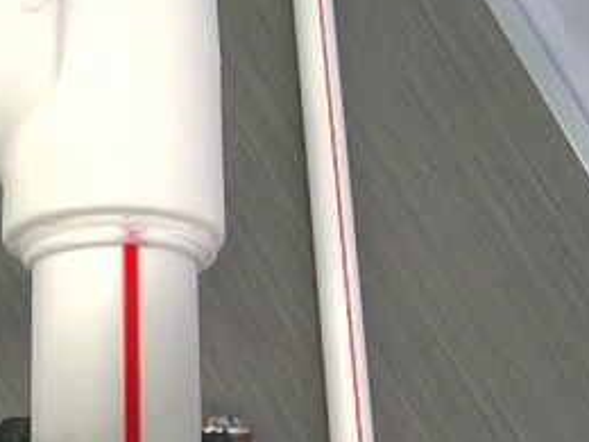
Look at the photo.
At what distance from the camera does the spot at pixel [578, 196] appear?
In this image, the depth of the spot at pixel [578, 196] is roughly 64.4 cm.

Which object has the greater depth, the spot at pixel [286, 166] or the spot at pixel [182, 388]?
In terms of distance to the camera, between the spot at pixel [286, 166] and the spot at pixel [182, 388] the larger belongs to the spot at pixel [286, 166].

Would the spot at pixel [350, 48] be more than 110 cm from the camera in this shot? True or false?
false

